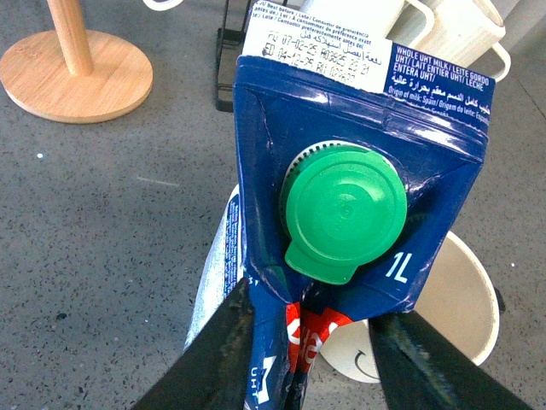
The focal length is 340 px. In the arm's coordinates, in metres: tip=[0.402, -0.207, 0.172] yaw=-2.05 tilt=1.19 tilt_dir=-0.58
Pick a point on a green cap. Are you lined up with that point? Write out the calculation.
Green cap: at (345, 212)
Where the gripper would land, going straight down: (302, 281)
Offset right in the picture ≈ 0.000 m
Offset up in the picture ≈ 0.003 m
Picture right, in the arm's axes = (cos(yaw), sin(yaw)) = (cos(-2.05), sin(-2.05)) = (-0.461, -0.887)
Picture up, in the arm's axes = (-sin(yaw), cos(yaw)) = (0.887, -0.461)
Move = offset right × picture right + offset up × picture up = 0.000 × (-0.461, -0.887) + 0.003 × (0.887, -0.461) = (0.003, -0.001) m
Goal = tip + move = (0.402, -0.207) + (0.003, -0.001) = (0.405, -0.208) m
Distance to move = √(0.003² + (-0.001)²) = 0.003 m
Lined up (within 0.02 m)? 0.003 < 0.02, so yes
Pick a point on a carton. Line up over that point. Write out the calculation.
Carton: at (341, 136)
Where the gripper would land, going straight down: (302, 281)
Offset right in the picture ≈ -0.003 m
Offset up in the picture ≈ 0.019 m
Picture right, in the arm's axes = (cos(yaw), sin(yaw)) = (cos(-2.05), sin(-2.05)) = (-0.461, -0.887)
Picture up, in the arm's axes = (-sin(yaw), cos(yaw)) = (0.887, -0.461)
Move = offset right × picture right + offset up × picture up = -0.003 × (-0.461, -0.887) + 0.019 × (0.887, -0.461) = (0.018, -0.006) m
Goal = tip + move = (0.402, -0.207) + (0.018, -0.006) = (0.420, -0.213) m
Distance to move = √(0.018² + (-0.006)²) = 0.019 m
Lined up already (within 0.02 m)? 0.019 < 0.02, so yes
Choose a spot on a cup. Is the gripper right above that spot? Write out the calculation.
Cup: at (457, 299)
Where the gripper would land, going straight down: (302, 281)
Offset right in the picture ≈ 0.134 m
Offset up in the picture ≈ 0.043 m, after correcting for the viewing angle (in raw pixels, the point is below the landing spot)
Picture right, in the arm's axes = (cos(yaw), sin(yaw)) = (cos(-2.05), sin(-2.05)) = (-0.461, -0.887)
Picture up, in the arm's axes = (-sin(yaw), cos(yaw)) = (0.887, -0.461)
Move = offset right × picture right + offset up × picture up = 0.134 × (-0.461, -0.887) + 0.043 × (0.887, -0.461) = (-0.024, -0.139) m
Goal = tip + move = (0.402, -0.207) + (-0.024, -0.139) = (0.378, -0.346) m
Distance to move = √((-0.024)² + (-0.139)²) = 0.141 m
Lined up (within 0.02 m)? 0.141 ≥ 0.02, so no
